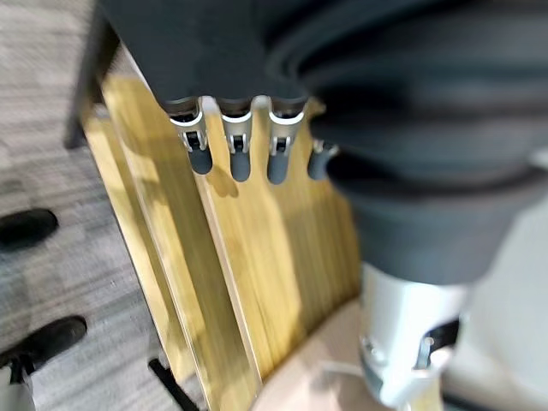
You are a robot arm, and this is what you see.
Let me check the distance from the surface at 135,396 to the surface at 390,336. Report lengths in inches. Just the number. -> 29.4
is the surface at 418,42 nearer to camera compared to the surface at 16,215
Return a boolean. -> true
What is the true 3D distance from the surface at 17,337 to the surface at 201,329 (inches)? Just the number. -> 14.6
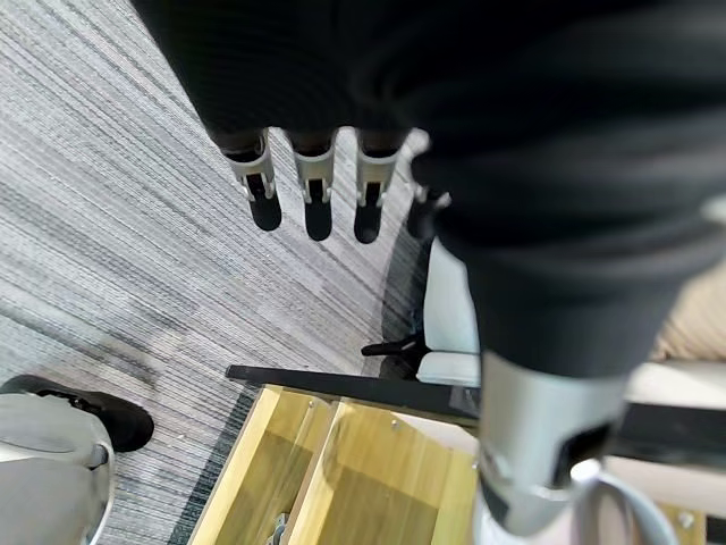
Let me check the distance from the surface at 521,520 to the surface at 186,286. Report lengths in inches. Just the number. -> 23.2
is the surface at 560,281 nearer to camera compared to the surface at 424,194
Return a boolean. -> true
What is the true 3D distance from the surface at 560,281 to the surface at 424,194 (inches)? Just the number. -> 3.4
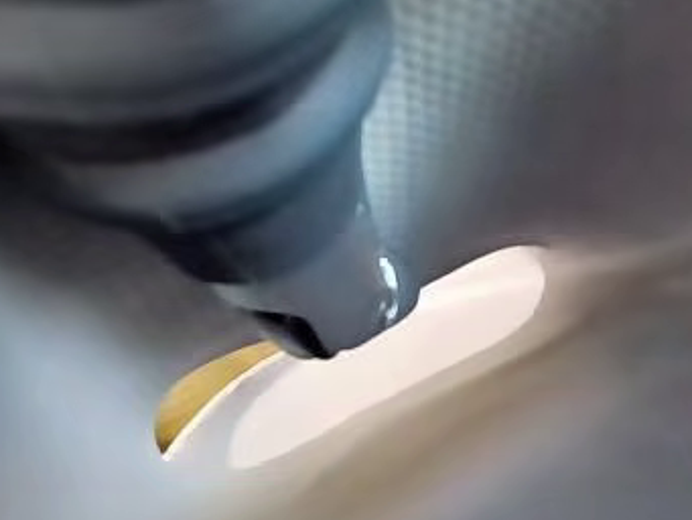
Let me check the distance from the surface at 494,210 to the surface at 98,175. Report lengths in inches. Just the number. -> 2.4
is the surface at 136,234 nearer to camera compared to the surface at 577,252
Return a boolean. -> true
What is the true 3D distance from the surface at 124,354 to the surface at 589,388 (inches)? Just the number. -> 3.3
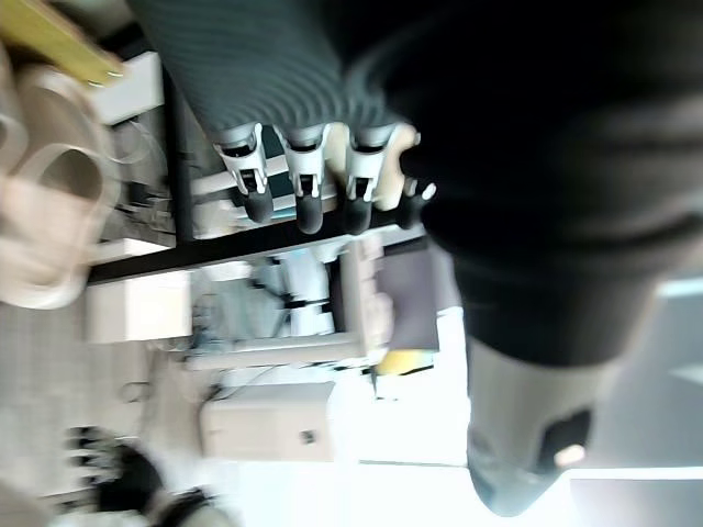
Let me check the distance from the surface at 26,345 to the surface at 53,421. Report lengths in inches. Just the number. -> 6.5
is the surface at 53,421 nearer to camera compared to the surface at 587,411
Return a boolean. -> false
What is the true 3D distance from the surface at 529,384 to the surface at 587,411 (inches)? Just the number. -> 0.5
